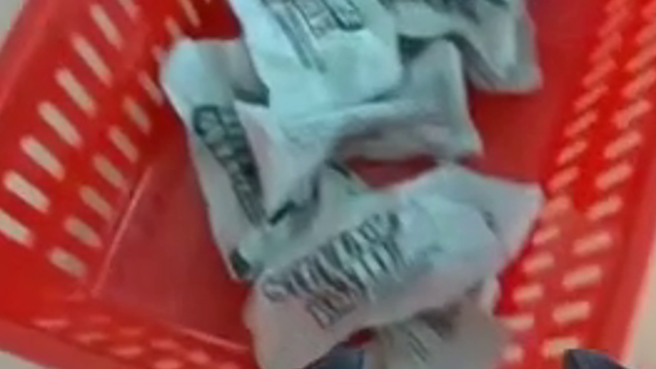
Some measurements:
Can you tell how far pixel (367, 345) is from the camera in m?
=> 0.171
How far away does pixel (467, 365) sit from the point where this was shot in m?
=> 0.163
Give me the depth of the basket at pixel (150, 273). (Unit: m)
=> 0.183
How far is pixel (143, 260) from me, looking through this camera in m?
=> 0.184
